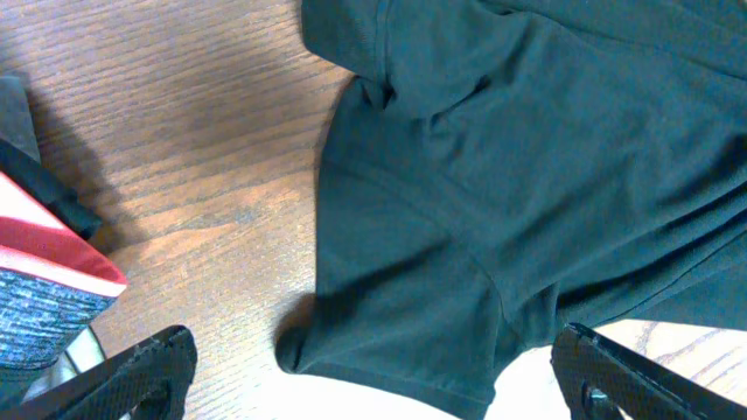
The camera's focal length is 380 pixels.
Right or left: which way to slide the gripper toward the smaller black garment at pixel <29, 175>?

Aligning the TCP with the smaller black garment at pixel <29, 175> requires a shift to the left.

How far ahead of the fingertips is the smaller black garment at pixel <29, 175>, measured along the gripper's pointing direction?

The forward offset of the smaller black garment at pixel <29, 175> from the gripper's fingertips along the gripper's pointing direction is 10.1 centimeters.

